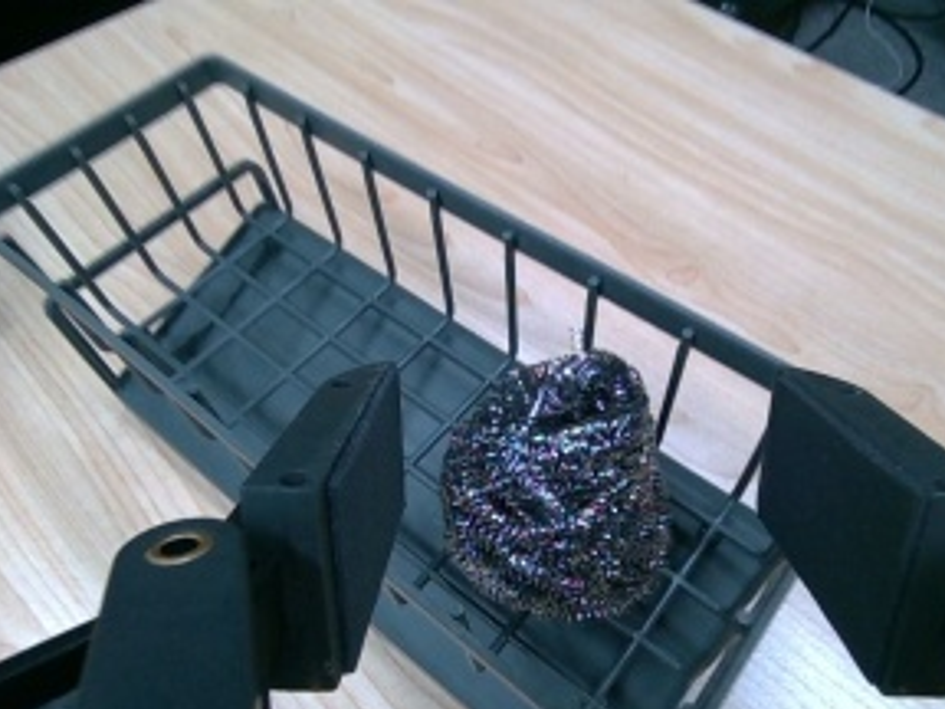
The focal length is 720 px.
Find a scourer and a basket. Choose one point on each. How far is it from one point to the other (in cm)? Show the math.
Scourer: at (556, 487), depth ≈ 15.0 cm
Basket: at (323, 313), depth ≈ 26.1 cm
Gap in the image plane ≈ 9.4 cm
Depth gap = 26.1 − 15.0 = 11.1 cm
Total distance = √(gap in the image plane² + depth gap²) = √(9.4² + 11.1²) = 14.5 cm
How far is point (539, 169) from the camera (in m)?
0.35
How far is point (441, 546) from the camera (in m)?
0.22
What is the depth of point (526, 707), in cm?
19.9
